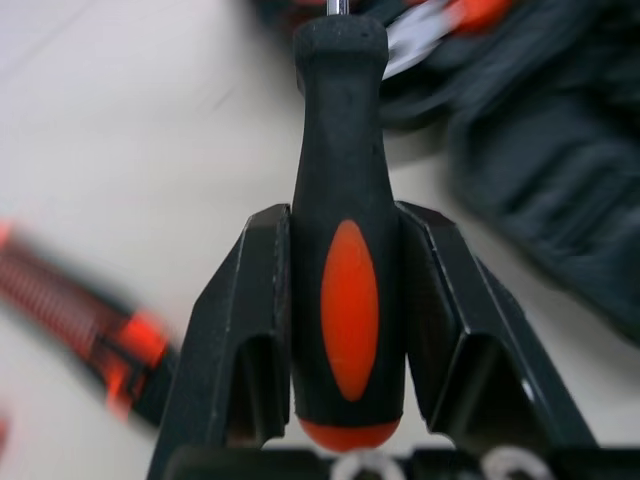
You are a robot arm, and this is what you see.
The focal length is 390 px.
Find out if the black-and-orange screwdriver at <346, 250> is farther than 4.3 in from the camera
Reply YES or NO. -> NO
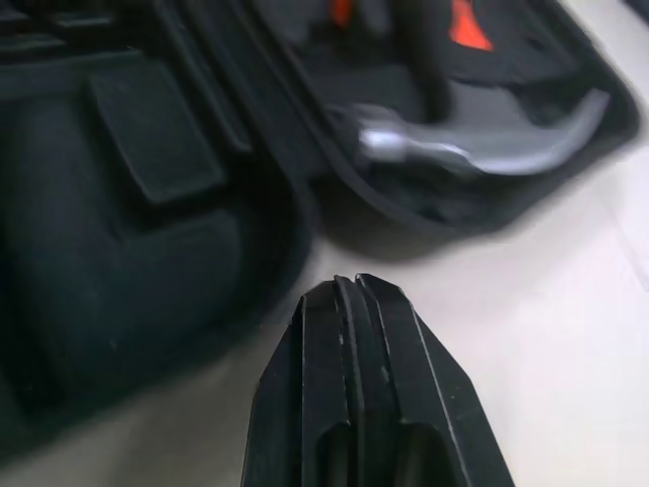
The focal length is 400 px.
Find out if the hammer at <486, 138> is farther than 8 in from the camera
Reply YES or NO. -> NO
